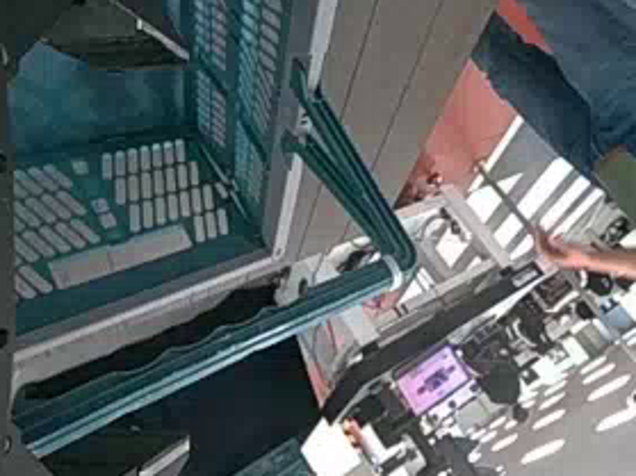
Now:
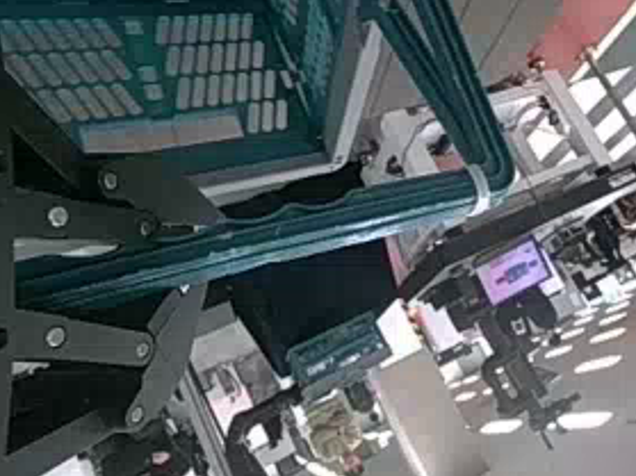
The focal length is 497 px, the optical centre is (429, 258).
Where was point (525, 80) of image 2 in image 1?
[425, 196]
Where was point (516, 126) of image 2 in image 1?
[423, 237]
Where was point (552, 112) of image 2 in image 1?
[453, 222]
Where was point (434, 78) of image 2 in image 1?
moved
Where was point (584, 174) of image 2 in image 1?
[490, 276]
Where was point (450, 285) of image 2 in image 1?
[372, 401]
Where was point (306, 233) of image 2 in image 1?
moved
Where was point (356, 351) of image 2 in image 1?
out of view
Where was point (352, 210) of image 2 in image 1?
moved
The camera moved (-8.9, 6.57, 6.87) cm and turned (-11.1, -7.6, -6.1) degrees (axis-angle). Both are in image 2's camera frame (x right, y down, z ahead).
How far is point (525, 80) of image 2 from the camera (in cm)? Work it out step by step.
Match in image 1: (425, 196)
Lens distortion: small
Corrected for the turn = (425, 196) rotated by (11.1, 7.6, 6.1) degrees = (505, 97)
Disparity in x = 505 - 525 = -20 px
Pixels from centre = 505 - 429 = 76 px
Depth = (focal length · move right - pixels from centre · move ahead) / disparity = (497 · (-8.9) - 76 · 6.87) / (-20) = (-4423.3 - 522.12) / (-20) = -4945.42 / (-20) = 247.3 cm
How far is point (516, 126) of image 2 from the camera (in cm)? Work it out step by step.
Match in image 1: (423, 237)
Lens distortion: small
Corrected for the turn = (423, 237) rotated by (11.1, 7.6, 6.1) degrees = (498, 141)
Disparity in x = 498 - 516 = -18 px
Pixels from centre = 498 - 429 = 69 px
Depth = (focal length · move right - pixels from centre · move ahead) / disparity = (497 · (-8.9) - 69 · 6.87) / (-18) = (-4423.3 - 474.03) / (-18) = -4897.33 / (-18) = 272.1 cm
